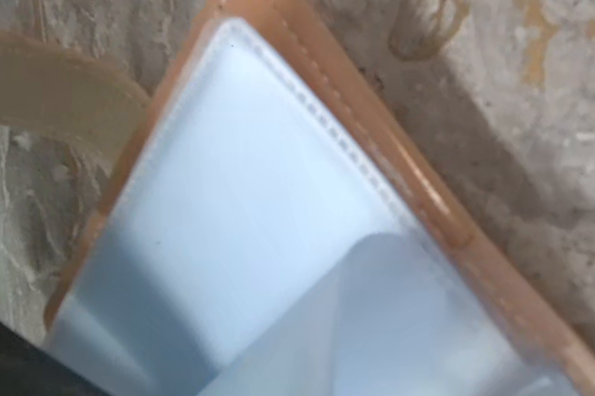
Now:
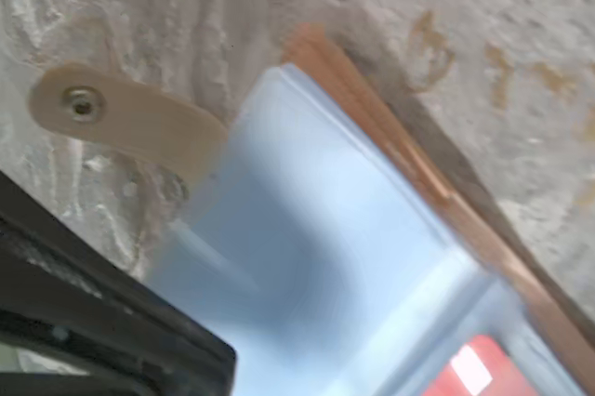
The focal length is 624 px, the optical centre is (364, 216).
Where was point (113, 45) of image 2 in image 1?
out of view
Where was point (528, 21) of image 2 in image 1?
out of view
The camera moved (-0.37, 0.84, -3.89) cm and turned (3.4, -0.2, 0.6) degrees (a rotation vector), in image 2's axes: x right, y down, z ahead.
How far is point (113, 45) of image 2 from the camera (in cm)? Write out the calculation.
Match in image 1: out of view, so can't triangulate
Depth ~ 21.8 cm
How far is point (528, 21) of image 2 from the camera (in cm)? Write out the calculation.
Match in image 1: out of view, so can't triangulate
Depth ~ 12.3 cm
